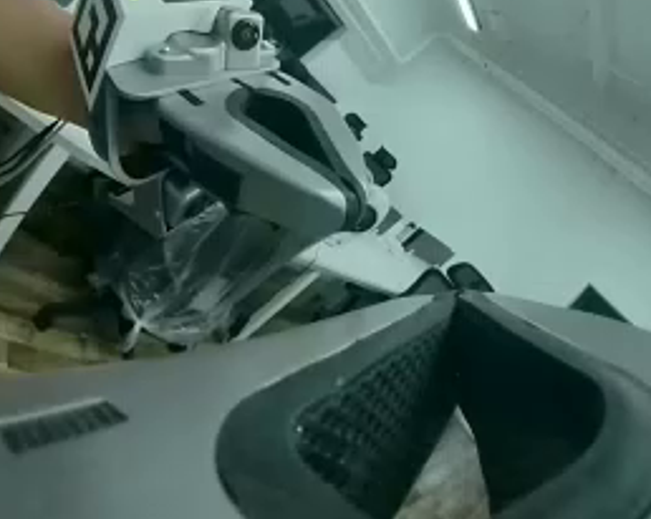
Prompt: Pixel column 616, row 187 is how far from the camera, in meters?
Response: 3.18 m

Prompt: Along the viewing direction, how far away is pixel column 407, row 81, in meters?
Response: 5.48 m

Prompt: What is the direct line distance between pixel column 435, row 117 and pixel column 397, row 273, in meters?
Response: 3.03 m

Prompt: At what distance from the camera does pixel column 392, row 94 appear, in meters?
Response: 5.62 m

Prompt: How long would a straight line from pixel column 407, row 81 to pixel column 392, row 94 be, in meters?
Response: 0.32 m

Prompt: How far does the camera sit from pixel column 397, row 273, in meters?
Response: 2.95 m

